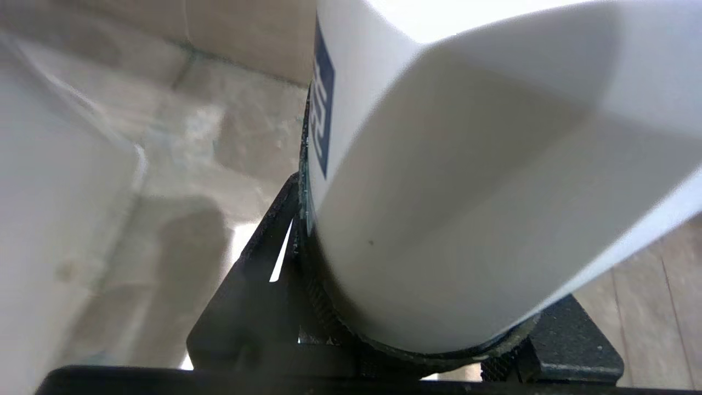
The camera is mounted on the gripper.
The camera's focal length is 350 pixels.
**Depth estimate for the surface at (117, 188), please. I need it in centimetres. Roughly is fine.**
Its depth is about 36 centimetres.

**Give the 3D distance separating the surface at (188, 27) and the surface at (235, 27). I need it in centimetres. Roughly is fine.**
6 centimetres or so.

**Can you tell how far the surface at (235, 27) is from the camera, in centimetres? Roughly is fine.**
I'd say 42 centimetres.

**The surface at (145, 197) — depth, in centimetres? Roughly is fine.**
38 centimetres.

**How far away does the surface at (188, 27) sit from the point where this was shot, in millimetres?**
The surface at (188, 27) sits about 434 millimetres away.

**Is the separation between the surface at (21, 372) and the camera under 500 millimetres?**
yes

